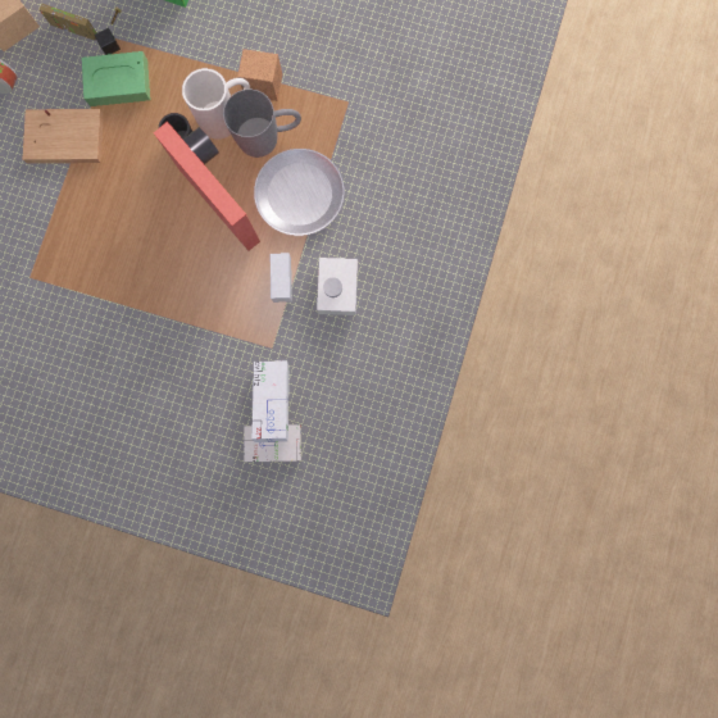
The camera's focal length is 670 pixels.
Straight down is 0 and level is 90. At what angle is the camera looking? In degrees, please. about 7 degrees
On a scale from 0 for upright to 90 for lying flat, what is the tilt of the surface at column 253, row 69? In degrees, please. about 90 degrees
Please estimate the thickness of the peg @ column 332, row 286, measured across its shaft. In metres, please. about 0.03 m
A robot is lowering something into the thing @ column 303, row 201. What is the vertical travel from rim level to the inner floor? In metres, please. about 0.01 m
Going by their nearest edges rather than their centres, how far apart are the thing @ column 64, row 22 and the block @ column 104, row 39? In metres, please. about 0.01 m
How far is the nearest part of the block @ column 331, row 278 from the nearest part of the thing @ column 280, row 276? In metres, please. about 0.05 m
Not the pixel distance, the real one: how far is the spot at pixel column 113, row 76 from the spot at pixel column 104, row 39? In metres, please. about 0.07 m
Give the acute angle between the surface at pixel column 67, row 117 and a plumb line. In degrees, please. about 90 degrees
